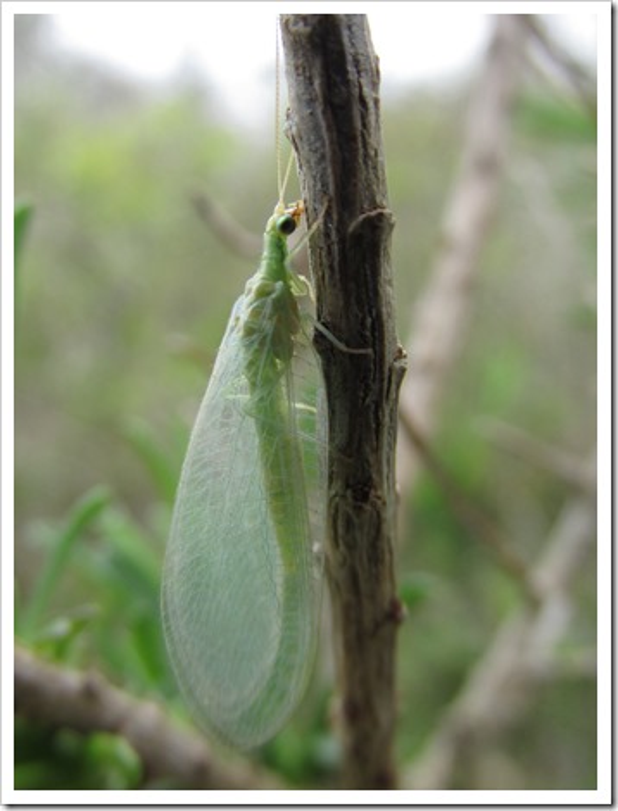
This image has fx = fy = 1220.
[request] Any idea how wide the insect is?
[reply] 0.5 centimetres
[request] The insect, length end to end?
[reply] 2.1 centimetres
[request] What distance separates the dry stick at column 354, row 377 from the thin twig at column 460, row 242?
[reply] 3.0 centimetres
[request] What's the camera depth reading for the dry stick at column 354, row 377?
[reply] 3.6 centimetres
